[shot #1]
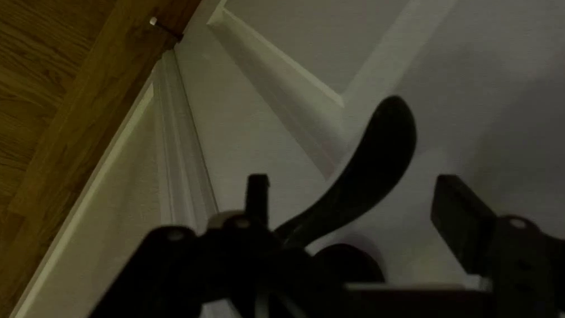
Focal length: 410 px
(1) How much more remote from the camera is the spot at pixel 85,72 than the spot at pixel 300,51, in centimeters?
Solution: 59.1 cm.
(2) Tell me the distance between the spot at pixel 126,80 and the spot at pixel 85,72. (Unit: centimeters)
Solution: 9.1 cm.
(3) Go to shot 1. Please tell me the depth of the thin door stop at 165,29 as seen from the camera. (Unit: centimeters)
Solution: 98.8 cm.
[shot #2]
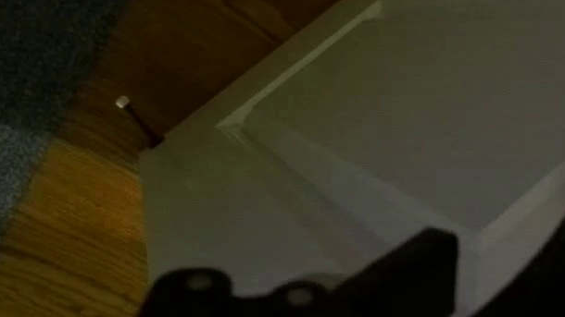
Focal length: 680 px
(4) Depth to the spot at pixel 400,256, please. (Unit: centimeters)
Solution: 13.8 cm.
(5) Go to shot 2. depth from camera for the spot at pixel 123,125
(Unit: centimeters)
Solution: 102.0 cm.
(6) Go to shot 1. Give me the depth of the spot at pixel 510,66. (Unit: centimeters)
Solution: 20.3 cm.
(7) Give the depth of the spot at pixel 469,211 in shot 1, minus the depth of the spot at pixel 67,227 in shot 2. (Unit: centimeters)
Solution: -89.0 cm.
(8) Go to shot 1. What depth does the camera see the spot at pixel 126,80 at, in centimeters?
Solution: 102.3 cm.
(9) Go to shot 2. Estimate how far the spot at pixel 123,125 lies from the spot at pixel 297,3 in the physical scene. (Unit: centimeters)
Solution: 31.3 cm.
